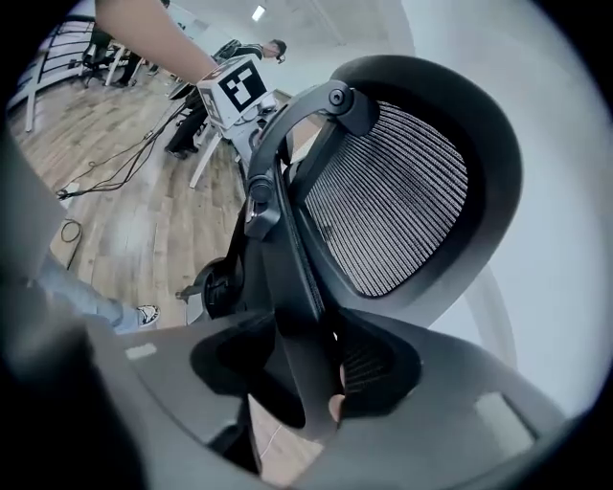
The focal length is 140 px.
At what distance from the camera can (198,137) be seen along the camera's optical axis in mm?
1659

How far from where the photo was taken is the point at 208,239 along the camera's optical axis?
1.13m

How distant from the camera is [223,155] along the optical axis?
208.2 centimetres

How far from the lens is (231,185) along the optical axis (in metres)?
1.82

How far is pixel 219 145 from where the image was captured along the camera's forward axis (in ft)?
7.01

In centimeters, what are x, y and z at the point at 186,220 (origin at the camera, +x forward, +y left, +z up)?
(103.3, 104.0, 18.2)

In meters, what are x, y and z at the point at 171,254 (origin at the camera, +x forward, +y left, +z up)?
(0.812, 0.963, -0.089)

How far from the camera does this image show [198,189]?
4.278 feet

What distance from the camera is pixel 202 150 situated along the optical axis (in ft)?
5.49

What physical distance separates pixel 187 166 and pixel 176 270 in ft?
4.36

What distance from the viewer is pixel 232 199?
167.7 centimetres

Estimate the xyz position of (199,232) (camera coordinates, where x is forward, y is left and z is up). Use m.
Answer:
(1.092, 0.931, 0.084)

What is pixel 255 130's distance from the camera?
19.7cm

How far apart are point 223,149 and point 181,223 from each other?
1986mm
